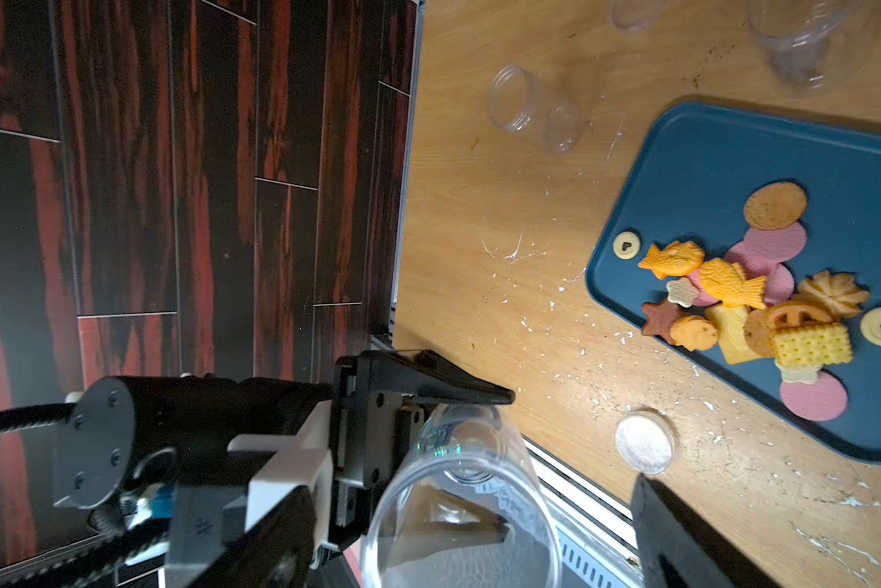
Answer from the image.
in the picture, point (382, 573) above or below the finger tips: Below
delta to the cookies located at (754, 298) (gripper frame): Right 256 millimeters / down 47 millimeters / forward 223 millimeters
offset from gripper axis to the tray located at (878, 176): Right 323 millimeters / up 52 millimeters
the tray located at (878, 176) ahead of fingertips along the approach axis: 227 millimeters
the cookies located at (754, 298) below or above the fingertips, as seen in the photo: Above
